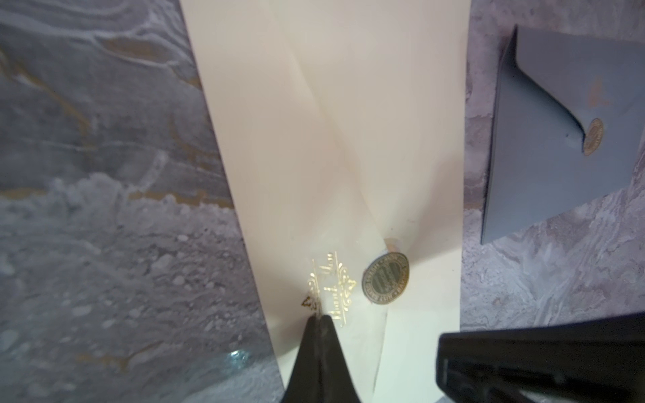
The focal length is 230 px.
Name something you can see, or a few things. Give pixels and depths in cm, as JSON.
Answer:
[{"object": "cream envelope", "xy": [348, 140], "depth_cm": 8.8}]

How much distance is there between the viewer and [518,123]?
131mm

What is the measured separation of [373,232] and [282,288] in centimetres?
4.4

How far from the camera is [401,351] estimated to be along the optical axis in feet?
0.41

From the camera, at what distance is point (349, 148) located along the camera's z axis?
0.291ft

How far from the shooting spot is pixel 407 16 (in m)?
0.09

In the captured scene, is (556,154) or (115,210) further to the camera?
(556,154)

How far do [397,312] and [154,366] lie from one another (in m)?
0.10

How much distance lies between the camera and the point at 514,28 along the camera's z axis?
11.1 cm

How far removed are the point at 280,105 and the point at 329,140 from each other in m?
0.02

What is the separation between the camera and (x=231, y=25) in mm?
65

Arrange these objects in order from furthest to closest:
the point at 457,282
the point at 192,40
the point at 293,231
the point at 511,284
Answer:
the point at 511,284 > the point at 457,282 > the point at 293,231 > the point at 192,40

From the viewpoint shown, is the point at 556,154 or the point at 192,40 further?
the point at 556,154

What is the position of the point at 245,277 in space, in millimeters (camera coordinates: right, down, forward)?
(-27, 27, 82)

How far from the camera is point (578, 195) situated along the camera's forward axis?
18.1cm

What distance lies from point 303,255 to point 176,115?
2.37 inches

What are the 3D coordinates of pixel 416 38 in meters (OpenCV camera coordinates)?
(0.039, -0.061, 0.092)

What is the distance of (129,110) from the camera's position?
2.36 inches
